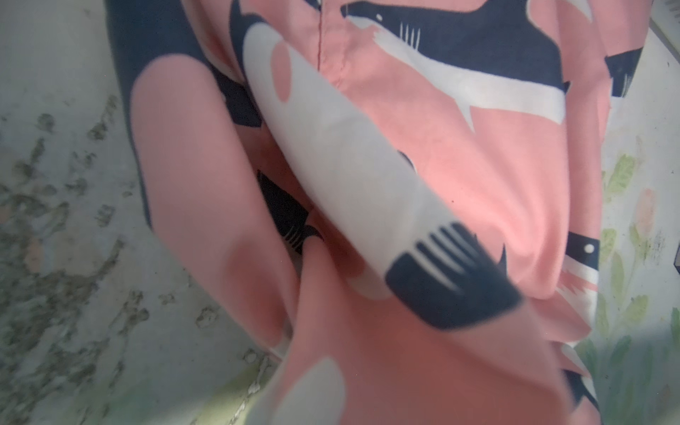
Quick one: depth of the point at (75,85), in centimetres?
Close to 8.1 cm.
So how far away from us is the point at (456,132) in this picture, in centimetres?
11.6 cm from the camera.
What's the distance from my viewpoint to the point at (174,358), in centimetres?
Its depth is about 9.6 cm.
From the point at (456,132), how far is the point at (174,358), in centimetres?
Best guess: 15.7 cm.
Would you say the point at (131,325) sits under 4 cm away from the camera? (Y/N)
N
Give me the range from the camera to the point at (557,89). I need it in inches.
About 5.9 in.
